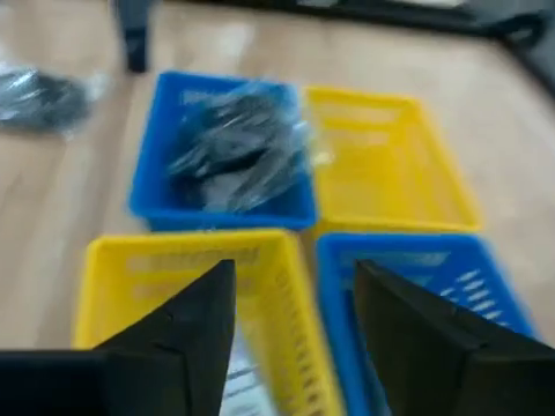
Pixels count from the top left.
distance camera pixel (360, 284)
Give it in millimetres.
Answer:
102 mm
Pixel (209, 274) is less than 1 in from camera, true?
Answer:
no
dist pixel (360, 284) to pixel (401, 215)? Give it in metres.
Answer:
0.239 m
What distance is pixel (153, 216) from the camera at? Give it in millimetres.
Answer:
209 mm
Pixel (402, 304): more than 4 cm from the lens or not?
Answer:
yes
